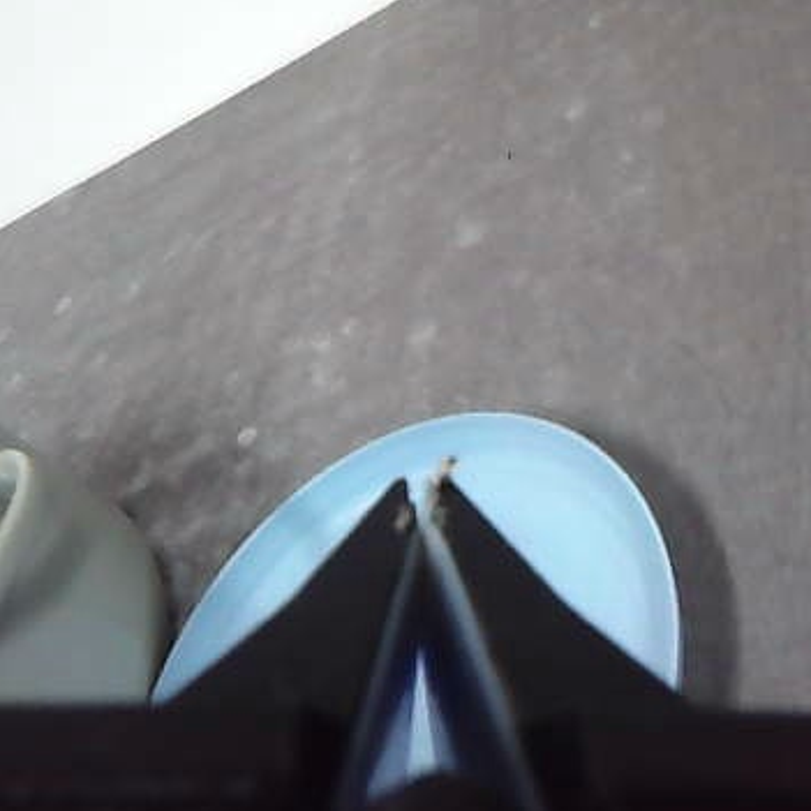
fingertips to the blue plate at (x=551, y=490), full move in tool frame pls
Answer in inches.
right by 1.8 in, down by 4.7 in, forward by 7.8 in
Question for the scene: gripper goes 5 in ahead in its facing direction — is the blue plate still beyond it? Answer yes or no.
yes
